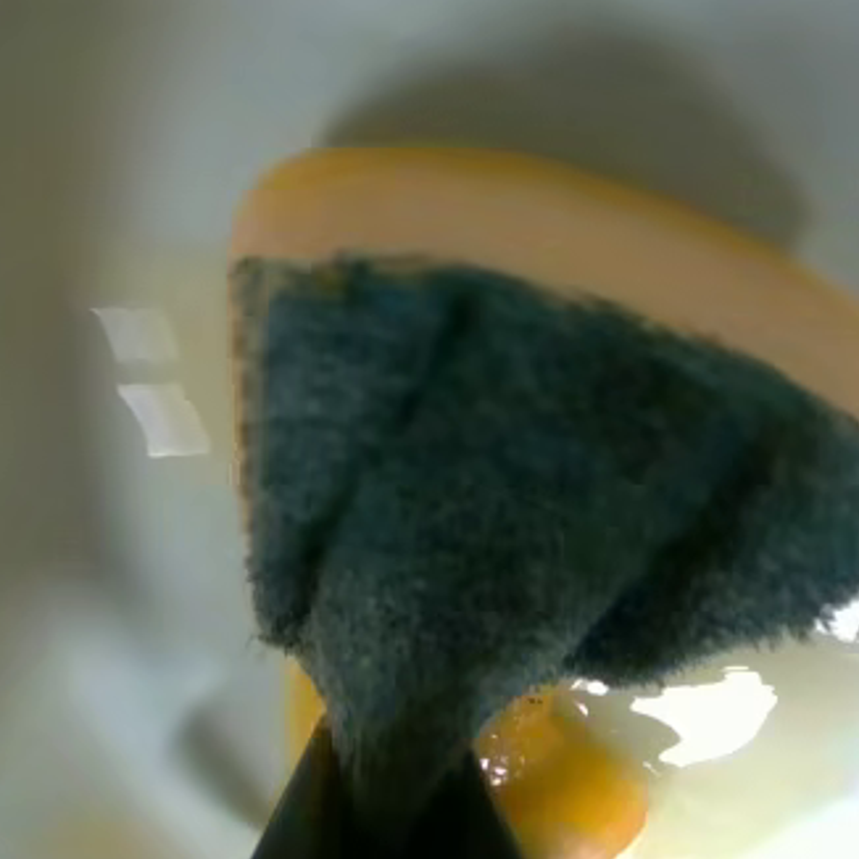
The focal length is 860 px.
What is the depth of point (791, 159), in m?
0.082
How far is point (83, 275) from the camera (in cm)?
8.7
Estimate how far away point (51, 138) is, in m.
0.080
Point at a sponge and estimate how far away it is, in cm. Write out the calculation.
Position in the image: (467, 270)
Edge pixels: (248, 559), (791, 267)
Apparent size = √((791 − 248)² + (559 − 267)²) = 617 px
Actual size ≈ 6.3 cm
Depth = focal length × actual size ÷ apparent size = 860 × 6.3 ÷ 617 = 8.8 cm
